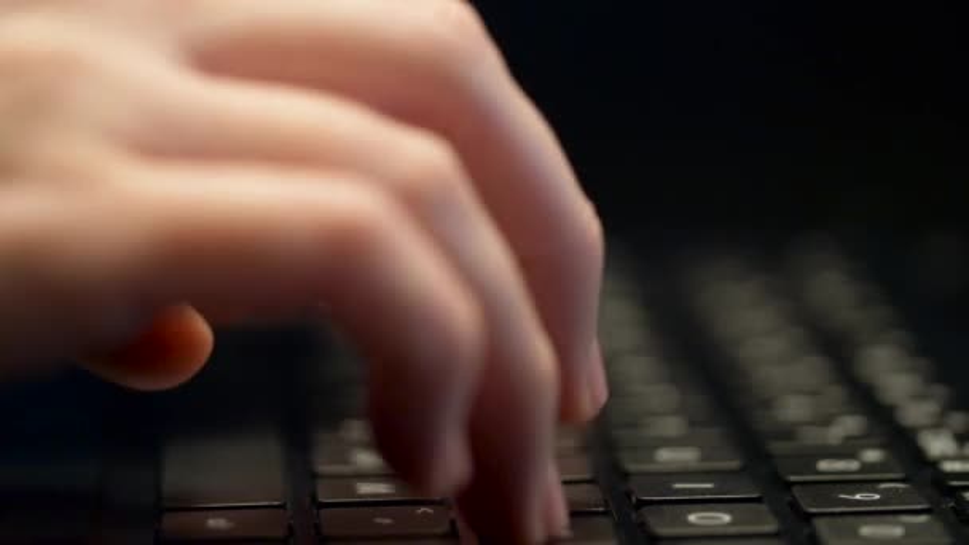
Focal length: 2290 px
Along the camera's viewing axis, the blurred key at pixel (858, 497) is 26 cm out.
